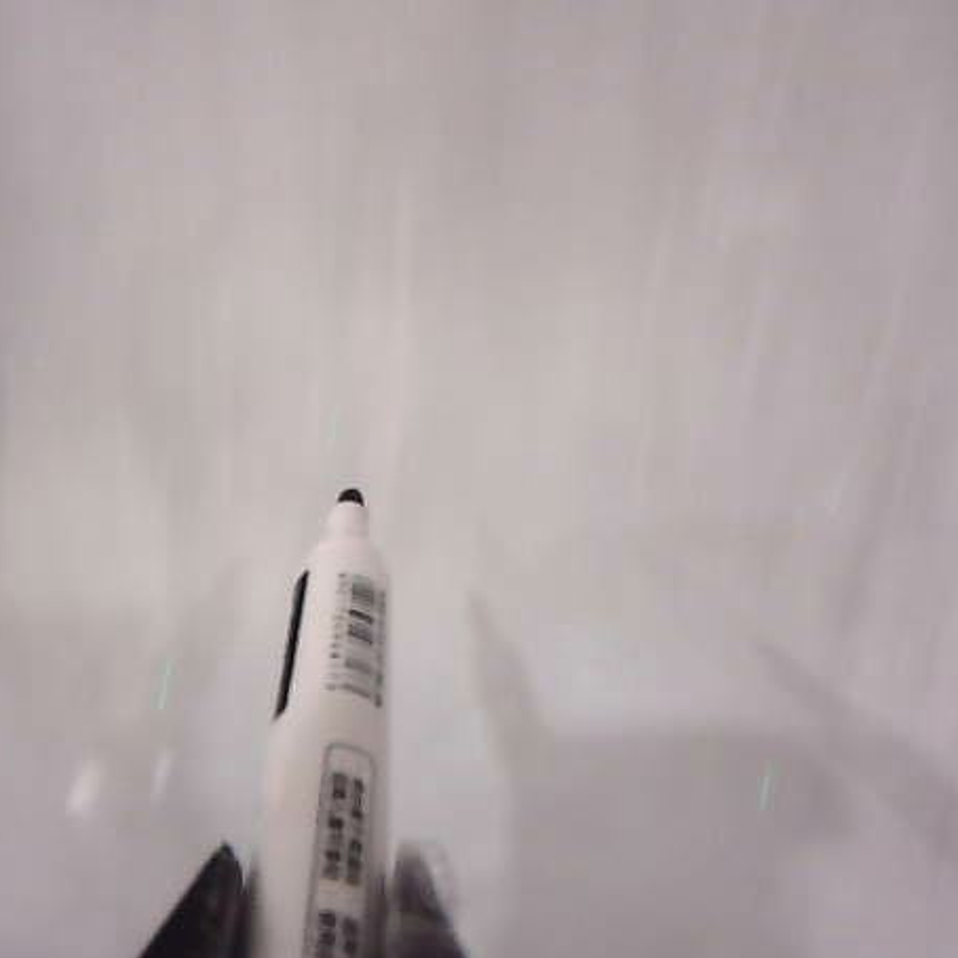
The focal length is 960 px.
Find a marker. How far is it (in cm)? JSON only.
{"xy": [323, 834], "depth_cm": 9.7}
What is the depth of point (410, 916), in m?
0.087
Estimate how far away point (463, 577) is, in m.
0.266
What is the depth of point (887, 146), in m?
0.206
